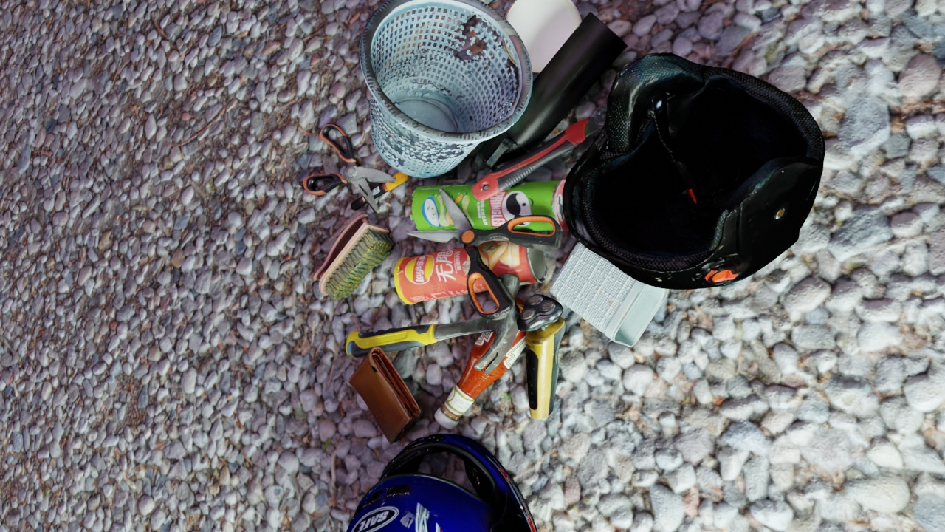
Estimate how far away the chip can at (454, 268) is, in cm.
96.5
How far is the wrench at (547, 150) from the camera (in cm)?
92.0
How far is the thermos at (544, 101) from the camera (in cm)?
92.9
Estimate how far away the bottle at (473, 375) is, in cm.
93.6
